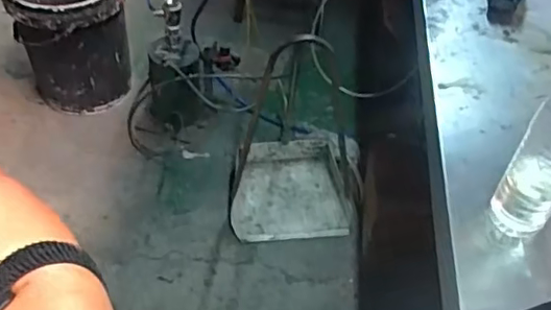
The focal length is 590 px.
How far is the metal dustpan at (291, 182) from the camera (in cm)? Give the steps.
Edge pixels: (230, 204), (351, 204)
Physical span ≈ 34.3 cm
Span in pixels = 351 − 230 = 121 px
Depth = focal length × physical span ÷ span in pixels = 590 × 34.3 ÷ 121 = 167.2 cm
